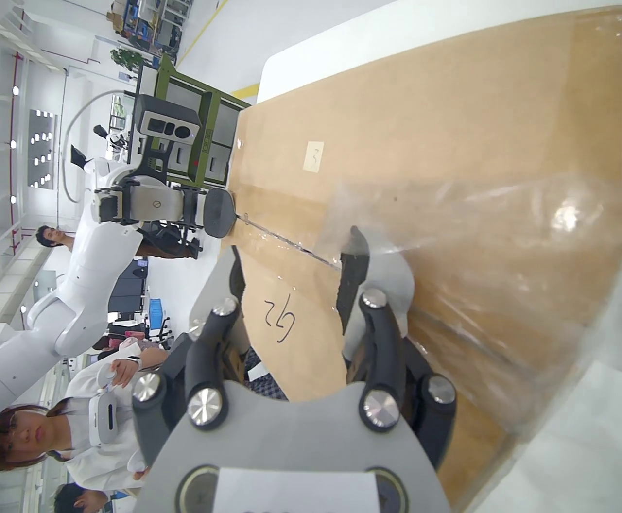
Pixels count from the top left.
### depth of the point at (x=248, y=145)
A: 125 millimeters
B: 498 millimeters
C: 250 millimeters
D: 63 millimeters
C

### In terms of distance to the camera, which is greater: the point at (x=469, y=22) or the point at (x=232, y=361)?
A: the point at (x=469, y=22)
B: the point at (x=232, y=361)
A

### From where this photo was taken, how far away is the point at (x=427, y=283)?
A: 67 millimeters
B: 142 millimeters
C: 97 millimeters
C

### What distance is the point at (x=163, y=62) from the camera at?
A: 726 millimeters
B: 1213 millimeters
B

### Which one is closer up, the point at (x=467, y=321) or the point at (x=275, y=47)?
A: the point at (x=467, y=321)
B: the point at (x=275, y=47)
A

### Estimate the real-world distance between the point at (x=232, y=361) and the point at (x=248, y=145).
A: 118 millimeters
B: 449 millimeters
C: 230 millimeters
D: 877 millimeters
C

